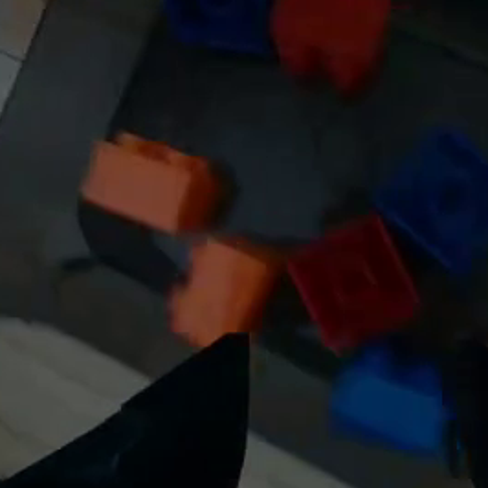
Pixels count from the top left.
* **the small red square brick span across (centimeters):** 3.2
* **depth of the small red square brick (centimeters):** 18.1
